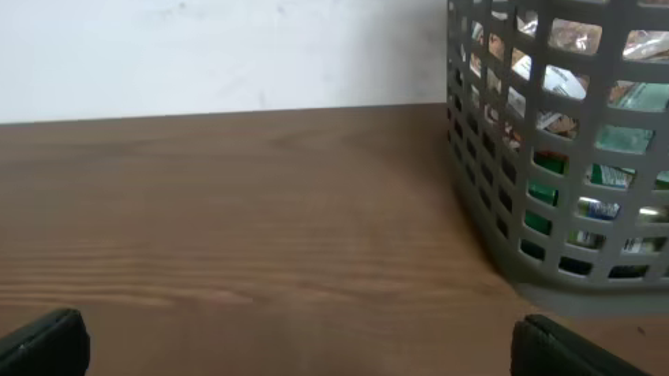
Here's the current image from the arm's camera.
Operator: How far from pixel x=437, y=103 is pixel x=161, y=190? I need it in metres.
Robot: around 0.387 metres
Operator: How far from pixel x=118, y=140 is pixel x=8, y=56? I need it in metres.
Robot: around 0.190 metres
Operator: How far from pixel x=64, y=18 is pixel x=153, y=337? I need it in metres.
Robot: around 0.448 metres
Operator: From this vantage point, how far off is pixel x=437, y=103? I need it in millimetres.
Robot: around 627 millimetres
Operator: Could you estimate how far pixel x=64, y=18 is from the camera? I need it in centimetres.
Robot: around 52.8 centimetres
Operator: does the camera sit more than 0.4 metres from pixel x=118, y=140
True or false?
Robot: true
